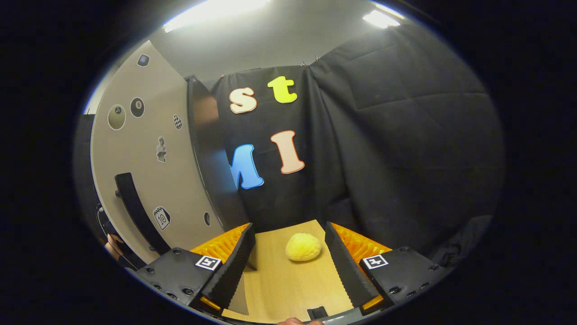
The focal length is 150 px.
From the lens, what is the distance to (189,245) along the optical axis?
19.5 centimetres

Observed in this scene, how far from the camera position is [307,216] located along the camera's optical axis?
922 mm

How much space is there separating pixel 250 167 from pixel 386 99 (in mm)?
846

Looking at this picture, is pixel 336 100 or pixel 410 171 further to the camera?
pixel 336 100

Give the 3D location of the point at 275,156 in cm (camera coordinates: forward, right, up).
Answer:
(88.8, -9.0, 6.4)

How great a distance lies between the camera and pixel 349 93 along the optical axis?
643 mm

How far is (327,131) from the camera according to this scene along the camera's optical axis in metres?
0.85

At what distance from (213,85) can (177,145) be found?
0.88m

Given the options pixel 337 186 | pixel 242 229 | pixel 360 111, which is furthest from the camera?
pixel 337 186

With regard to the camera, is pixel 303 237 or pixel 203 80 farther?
pixel 203 80

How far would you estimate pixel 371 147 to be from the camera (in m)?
0.63

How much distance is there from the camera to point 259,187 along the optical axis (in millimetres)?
868

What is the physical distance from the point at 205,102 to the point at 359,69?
2.456 ft

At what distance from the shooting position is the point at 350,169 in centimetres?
75.0

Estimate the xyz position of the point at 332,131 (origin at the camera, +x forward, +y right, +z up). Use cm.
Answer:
(83.6, 26.0, 23.9)

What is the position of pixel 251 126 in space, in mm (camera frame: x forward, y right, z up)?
(863, -241, 287)

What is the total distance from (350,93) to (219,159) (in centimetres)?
74.4

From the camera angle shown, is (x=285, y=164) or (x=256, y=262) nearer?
(x=256, y=262)

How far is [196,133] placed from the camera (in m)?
0.35

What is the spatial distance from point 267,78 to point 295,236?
1141 mm

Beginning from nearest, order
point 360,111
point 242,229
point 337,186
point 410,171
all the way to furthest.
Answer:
point 242,229
point 410,171
point 360,111
point 337,186

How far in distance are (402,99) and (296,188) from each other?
2.655ft

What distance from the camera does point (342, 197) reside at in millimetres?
851
